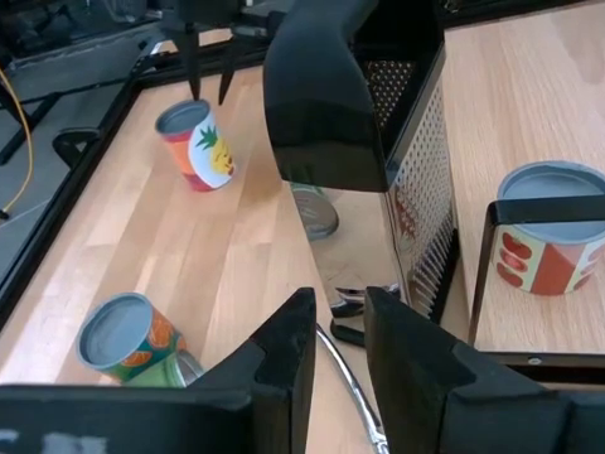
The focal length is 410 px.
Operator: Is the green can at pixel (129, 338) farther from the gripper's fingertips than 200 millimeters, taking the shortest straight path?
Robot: yep
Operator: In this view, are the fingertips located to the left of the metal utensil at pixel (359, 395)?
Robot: yep
